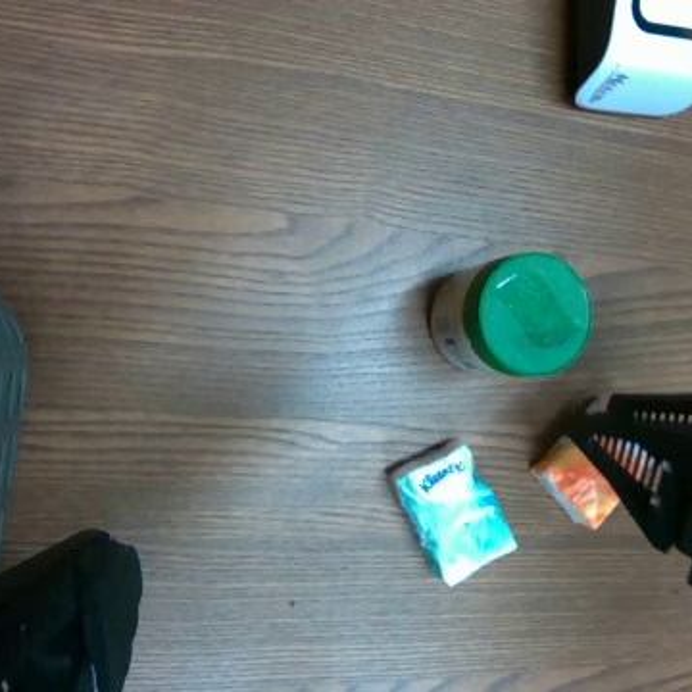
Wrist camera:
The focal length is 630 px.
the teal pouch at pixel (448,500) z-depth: 368 millimetres.
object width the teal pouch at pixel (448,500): 50 millimetres.
